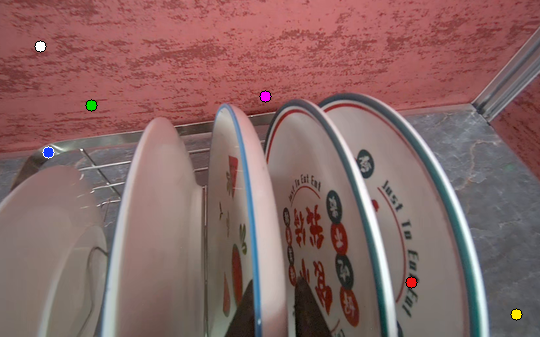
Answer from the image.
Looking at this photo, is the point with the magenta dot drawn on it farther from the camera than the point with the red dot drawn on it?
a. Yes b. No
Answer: a
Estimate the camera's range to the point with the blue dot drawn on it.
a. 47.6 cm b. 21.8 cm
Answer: b
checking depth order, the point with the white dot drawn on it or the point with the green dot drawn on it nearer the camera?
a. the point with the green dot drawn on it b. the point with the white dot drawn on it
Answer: b
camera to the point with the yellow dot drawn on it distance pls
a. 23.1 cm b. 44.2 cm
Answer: a
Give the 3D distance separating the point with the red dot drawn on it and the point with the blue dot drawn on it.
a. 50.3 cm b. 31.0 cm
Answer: b
